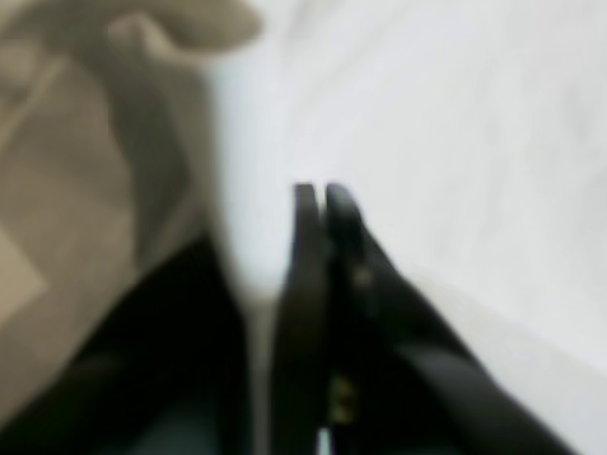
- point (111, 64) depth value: 12.1 cm
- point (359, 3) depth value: 14.3 cm
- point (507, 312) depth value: 14.0 cm
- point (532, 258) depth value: 14.4 cm
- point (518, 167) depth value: 14.7 cm
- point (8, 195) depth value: 11.3 cm
